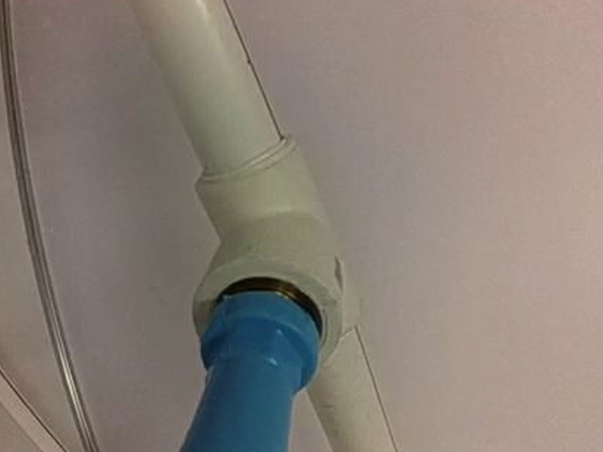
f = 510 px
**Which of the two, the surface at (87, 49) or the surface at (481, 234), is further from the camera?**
the surface at (87, 49)

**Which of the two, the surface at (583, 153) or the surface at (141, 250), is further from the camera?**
the surface at (141, 250)

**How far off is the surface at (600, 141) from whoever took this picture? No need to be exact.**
approximately 51 cm

